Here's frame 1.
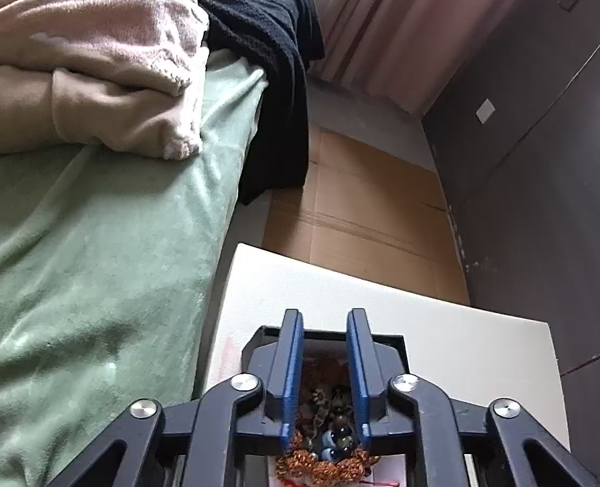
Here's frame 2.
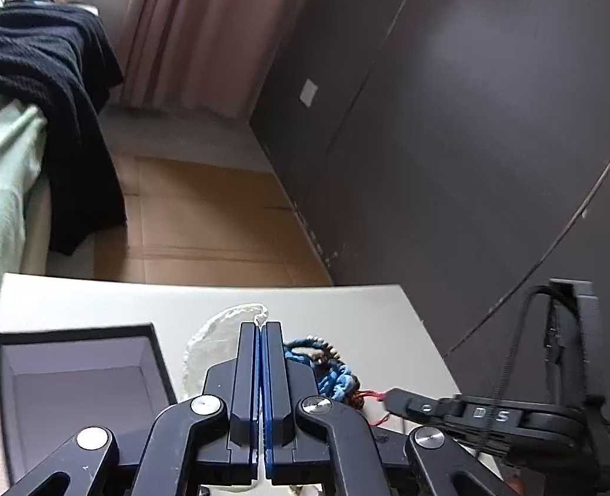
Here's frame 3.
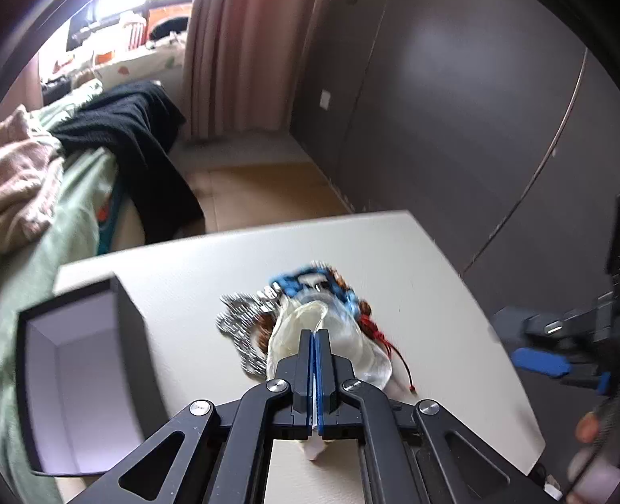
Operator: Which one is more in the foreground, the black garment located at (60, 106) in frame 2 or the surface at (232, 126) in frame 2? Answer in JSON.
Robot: {"estimate": "black garment located at (60, 106) in frame 2"}
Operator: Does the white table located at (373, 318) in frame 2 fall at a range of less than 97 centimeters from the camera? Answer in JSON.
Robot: {"estimate": true}
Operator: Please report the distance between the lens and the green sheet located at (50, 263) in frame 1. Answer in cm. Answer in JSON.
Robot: {"estimate_cm": 20.8}
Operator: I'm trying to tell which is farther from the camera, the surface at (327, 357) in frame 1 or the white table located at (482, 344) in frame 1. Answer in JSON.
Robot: {"estimate": "white table located at (482, 344) in frame 1"}
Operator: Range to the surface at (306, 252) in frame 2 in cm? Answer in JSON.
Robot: {"estimate_cm": 117.3}
